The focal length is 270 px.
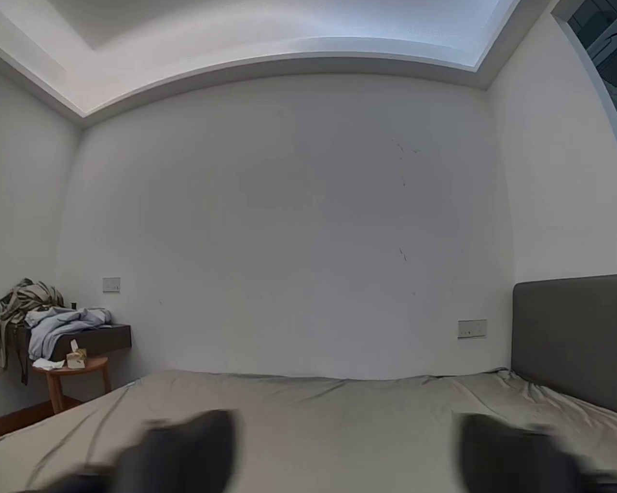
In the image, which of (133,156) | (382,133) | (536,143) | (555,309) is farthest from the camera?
(133,156)

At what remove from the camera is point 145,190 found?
159.4 centimetres

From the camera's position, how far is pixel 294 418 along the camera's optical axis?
0.825 m

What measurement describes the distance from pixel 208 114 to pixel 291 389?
1.700 metres

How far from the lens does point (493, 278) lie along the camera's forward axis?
1.253 m

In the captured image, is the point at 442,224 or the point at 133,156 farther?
the point at 133,156

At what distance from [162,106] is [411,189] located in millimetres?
1812

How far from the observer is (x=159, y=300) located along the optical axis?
1.454 meters

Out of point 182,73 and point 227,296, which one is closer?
point 227,296

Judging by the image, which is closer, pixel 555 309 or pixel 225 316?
pixel 555 309

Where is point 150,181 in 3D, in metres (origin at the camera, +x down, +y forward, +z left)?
(-0.448, 1.602, 1.030)

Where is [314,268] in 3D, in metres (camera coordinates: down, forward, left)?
(0.111, 1.378, -0.031)

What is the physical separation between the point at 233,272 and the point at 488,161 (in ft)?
5.275

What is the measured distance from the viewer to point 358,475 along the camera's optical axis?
47.8 centimetres

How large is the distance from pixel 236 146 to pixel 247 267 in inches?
28.56

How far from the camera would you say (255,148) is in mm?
1545

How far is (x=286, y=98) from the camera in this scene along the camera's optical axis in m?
1.593

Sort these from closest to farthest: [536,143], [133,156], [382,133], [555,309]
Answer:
[555,309] → [536,143] → [382,133] → [133,156]

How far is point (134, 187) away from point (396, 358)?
1.917 m

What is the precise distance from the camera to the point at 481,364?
1173 mm

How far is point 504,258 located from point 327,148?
1.167 metres

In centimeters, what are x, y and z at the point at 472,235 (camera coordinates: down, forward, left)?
(-8.5, 131.2, -87.8)

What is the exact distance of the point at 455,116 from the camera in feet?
4.776
